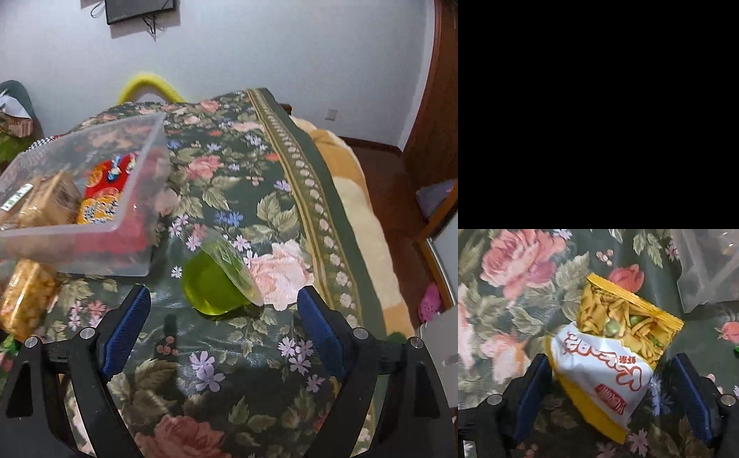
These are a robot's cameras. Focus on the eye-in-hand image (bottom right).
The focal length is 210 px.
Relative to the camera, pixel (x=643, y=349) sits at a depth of 0.11 meters.
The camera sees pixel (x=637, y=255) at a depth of 0.14 meters.
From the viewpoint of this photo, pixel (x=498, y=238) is 0.14 meters away.
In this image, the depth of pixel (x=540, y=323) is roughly 0.13 meters.
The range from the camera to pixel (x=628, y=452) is 0.11 meters.
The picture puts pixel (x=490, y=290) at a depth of 0.13 meters.
